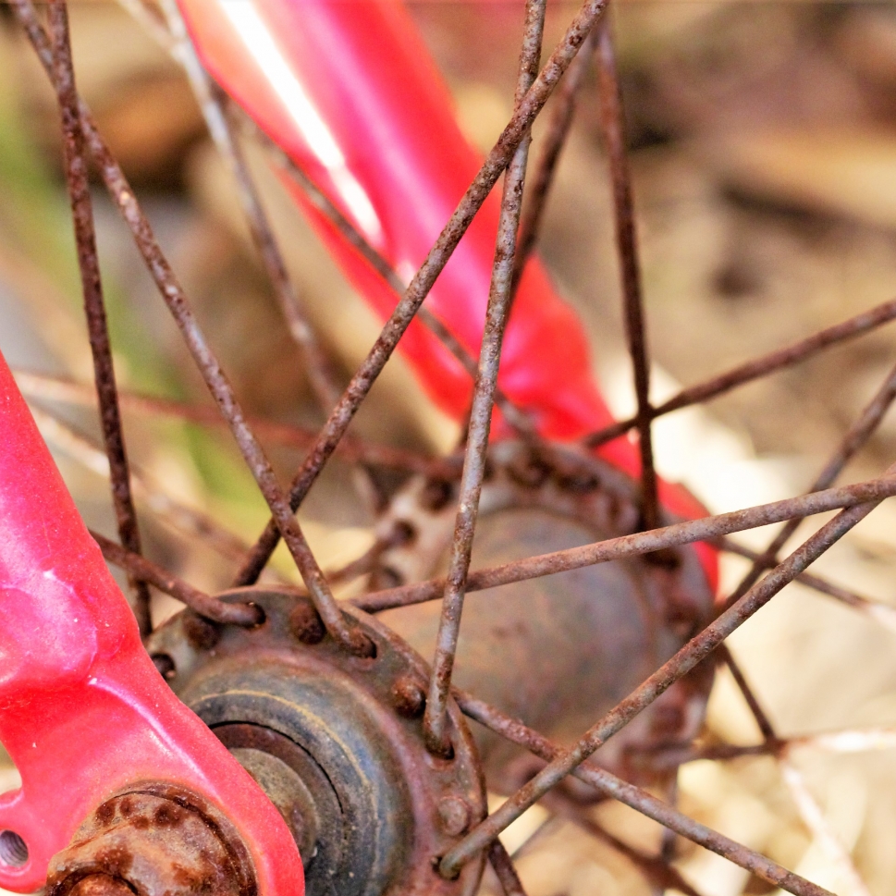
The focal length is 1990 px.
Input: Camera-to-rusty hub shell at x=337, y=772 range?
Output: 20.1 cm
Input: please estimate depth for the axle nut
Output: 17.8 cm
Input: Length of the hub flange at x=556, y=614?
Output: 4.5 cm
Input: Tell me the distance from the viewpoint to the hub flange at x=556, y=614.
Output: 23.8 cm
